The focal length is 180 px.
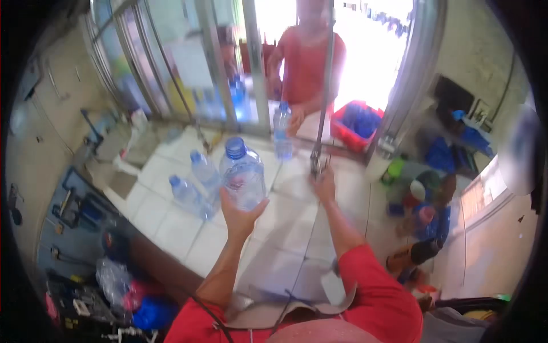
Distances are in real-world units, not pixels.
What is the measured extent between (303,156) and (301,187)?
0.559 ft

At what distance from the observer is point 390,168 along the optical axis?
589 millimetres

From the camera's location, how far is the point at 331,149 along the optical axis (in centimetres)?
79.9

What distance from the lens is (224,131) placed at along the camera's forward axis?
0.901 metres

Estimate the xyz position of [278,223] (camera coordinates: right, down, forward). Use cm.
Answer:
(1.3, 18.8, 58.5)

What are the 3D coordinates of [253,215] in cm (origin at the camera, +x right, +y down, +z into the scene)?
(-4.6, 9.9, 36.2)

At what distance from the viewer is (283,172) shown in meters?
0.742

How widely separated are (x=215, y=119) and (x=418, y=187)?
1.022 meters

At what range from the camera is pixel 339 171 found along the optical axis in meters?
0.703

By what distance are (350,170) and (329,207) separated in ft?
0.707

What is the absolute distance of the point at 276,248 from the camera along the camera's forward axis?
540mm

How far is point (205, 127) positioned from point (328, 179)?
732mm

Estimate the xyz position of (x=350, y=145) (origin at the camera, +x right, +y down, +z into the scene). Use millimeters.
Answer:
(340, -108, 738)

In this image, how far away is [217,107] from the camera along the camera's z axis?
85.1 centimetres

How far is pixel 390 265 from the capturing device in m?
0.426

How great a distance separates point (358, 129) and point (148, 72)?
1201 millimetres

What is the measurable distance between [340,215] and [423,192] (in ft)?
1.274

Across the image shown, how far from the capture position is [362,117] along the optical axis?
754 mm
